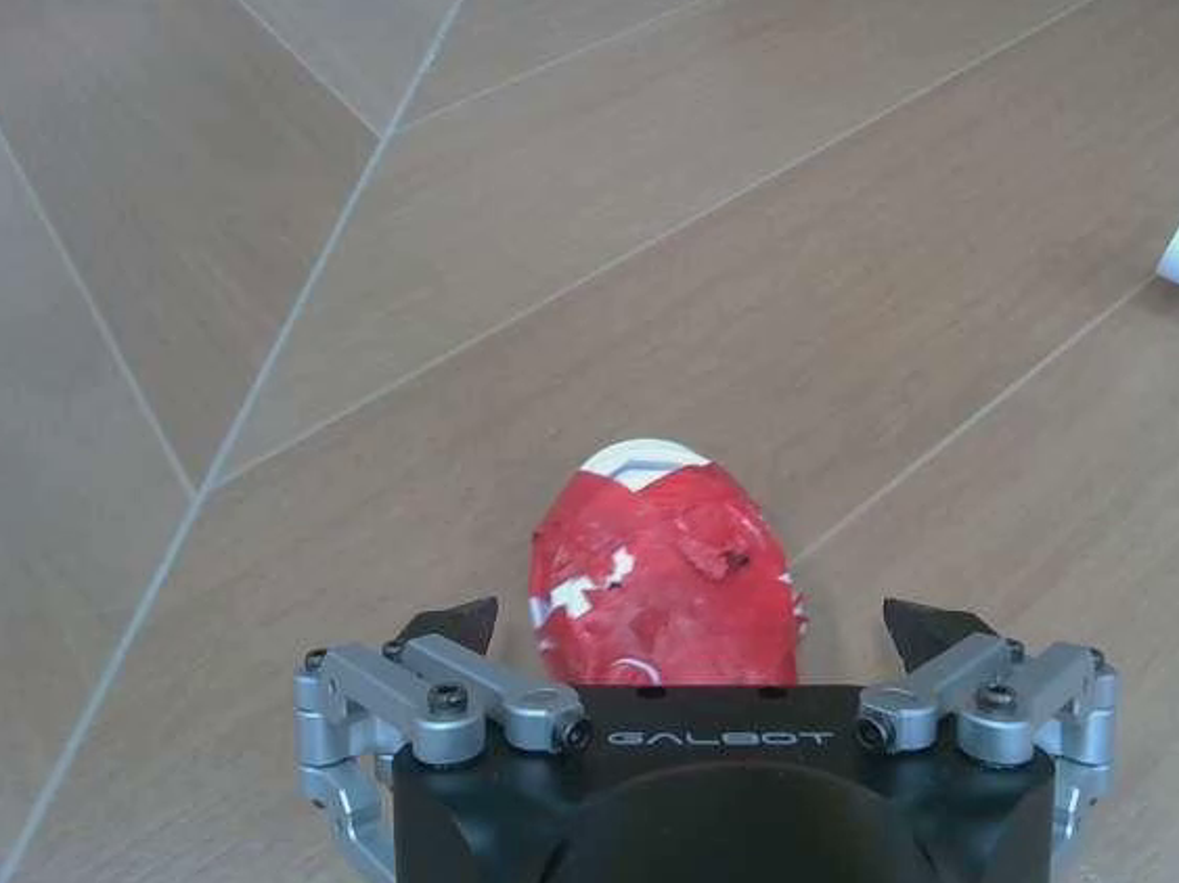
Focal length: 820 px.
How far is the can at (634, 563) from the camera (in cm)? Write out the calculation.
Physical size ≈ 7.0 cm
Edges: (528, 563), (788, 563)
Size in the image = 788 - 528 = 260 px
Depth = focal length × physical size / size in the image = 820 × 7.0 / 260 = 22.1 cm
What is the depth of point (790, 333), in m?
0.305
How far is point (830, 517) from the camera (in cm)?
25.9
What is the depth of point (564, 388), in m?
0.294
